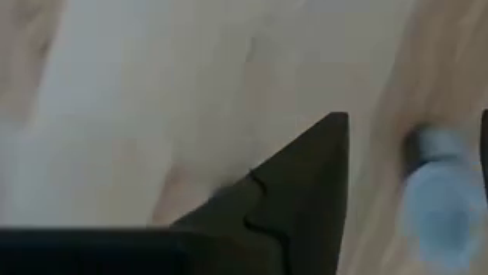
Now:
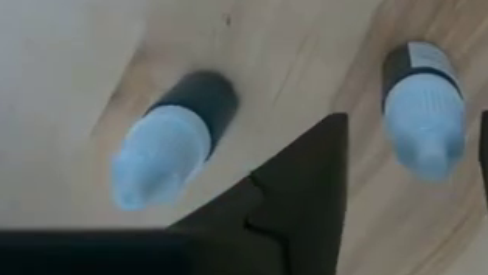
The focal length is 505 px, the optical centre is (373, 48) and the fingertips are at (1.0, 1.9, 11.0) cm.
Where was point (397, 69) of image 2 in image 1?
[409, 158]
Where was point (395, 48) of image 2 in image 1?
[404, 139]
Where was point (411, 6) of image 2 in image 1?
[411, 98]
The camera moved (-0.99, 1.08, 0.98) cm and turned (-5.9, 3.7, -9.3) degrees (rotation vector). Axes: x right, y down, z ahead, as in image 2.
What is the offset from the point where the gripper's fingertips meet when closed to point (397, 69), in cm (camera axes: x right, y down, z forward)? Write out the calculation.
Match in image 1: (409, 158)
Lens distortion: small
Corrected for the turn = (409, 158) rotated by (5.9, -3.7, 9.3) degrees = (362, 106)
Parallax in y = 106 - 69 = 37 px
Pixels from centre = 106 - 48 = 58 px
Depth = (focal length * move down - pixels from centre * move ahead) / parallax = (505 * 1.08 - 58 * 0.98) / 37 = (545.4 - 56.84) / 37 = 488.56 / 37 = 13.2 cm
Right of the camera = (x - centre x) * depth / focal length = (397 - 373) * 13.2 / 505 = 0.6 cm
Down from the camera = (y - centre y) * depth / focal length = (69 - 48) * 13.2 / 505 = 0.5 cm
From the fingertips = (right, down, depth) - fingertips = (0.6, 0.5, 13.2) - (1.0, 1.9, 11.0) = (-0.4, -1.4, 2.2) cm
Would the fingertips close on that exact spot? no
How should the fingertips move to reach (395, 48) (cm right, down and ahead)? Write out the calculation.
Match in image 1: (404, 139)
Lens distortion: small
Corrected for the turn = (404, 139) rotated by (5.9, -3.7, 9.3) degrees = (361, 87)
Parallax in y = 87 - 48 = 39 px
Pixels from centre = 87 - 48 = 39 px
Depth = (focal length * move down - pixels from centre * move ahead) / parallax = (505 * 1.08 - 39 * 0.98) / 39 = (545.4 - 38.22) / 39 = 507.18 / 39 = 13.0 cm
Right of the camera = (x - centre x) * depth / focal length = (395 - 373) * 13.0 / 505 = 0.6 cm
Down from the camera = (y - centre y) * depth / focal length = (48 - 48) * 13.0 / 505 = 0.0 cm
From the fingertips = (right, down, depth) - fingertips = (0.6, 0.0, 13.0) - (1.0, 1.9, 11.0) = (-0.4, -1.9, 2.0) cm
Would the fingertips close on that exact spot? no
